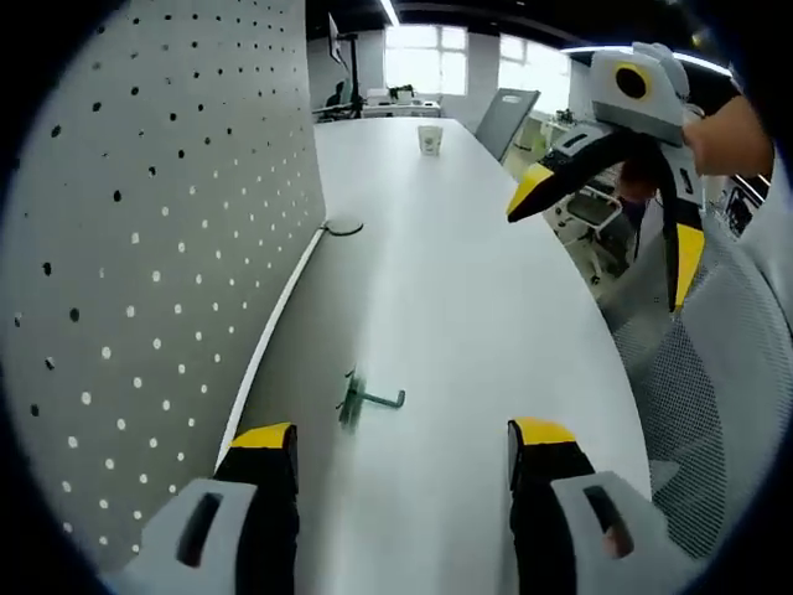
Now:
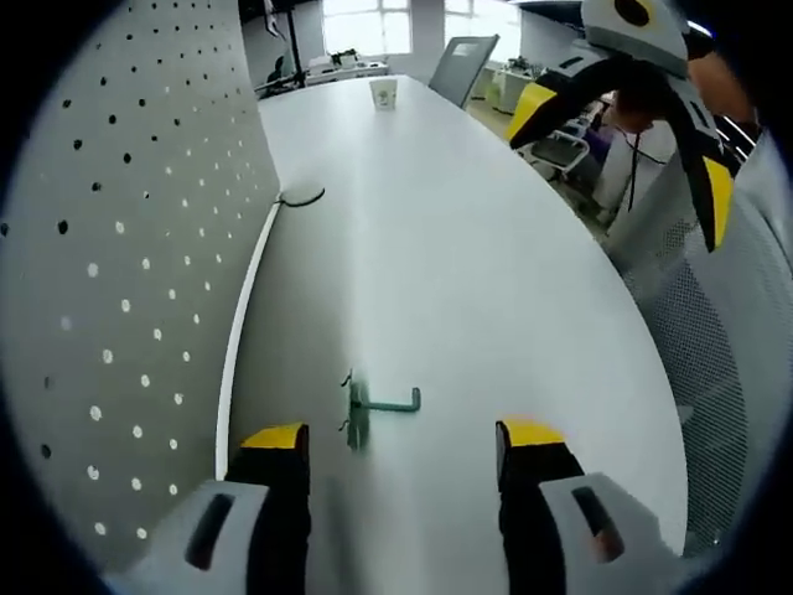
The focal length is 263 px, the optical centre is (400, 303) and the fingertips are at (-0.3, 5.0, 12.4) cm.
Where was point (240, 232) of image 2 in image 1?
[280, 247]
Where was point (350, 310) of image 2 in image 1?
[364, 324]
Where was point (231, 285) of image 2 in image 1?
[263, 302]
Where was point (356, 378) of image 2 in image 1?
[357, 375]
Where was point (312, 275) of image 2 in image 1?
[340, 295]
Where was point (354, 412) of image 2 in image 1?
[350, 398]
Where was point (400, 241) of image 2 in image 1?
[418, 278]
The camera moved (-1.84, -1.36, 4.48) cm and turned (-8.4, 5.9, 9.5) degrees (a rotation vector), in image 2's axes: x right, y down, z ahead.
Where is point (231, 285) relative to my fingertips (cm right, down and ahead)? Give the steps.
Same point in image 1: (263, 302)
Lens distortion: too large to triangulate
Estimated depth: about 17.2 cm
Right of the camera: about -13.1 cm
Down from the camera: about -1.4 cm
Offset = (right, down, depth) - fingertips = (-13.1, -1.4, 17.2) - (-0.3, 5.0, 12.4) = (-12.8, -6.4, 4.8) cm
Between the fingers? no
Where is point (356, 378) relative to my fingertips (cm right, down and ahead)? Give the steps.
Same point in image 1: (357, 375)
Lens distortion: small
With the camera's turn undone = (357, 375) rotated by (8.4, -5.9, -9.5) degrees = (340, 344)
Shift in y = 344 - 378 = -34 px
Pixels from centre = 344 - 303 = 41 px
Depth = (focal length * move down - pixels from centre * move ahead) / shift = (263 * (-1.36) - 41 * 4.48) / (-34) = (-357.68 - 183.68) / (-34) = -541.36 / (-34) = 15.9 cm
Right of the camera: about -2.8 cm
Down from the camera: about 4.7 cm
Offset = (right, down, depth) - fingertips = (-2.8, 4.7, 15.9) - (-0.3, 5.0, 12.4) = (-2.5, -0.3, 3.5) cm
Between the fingers? no
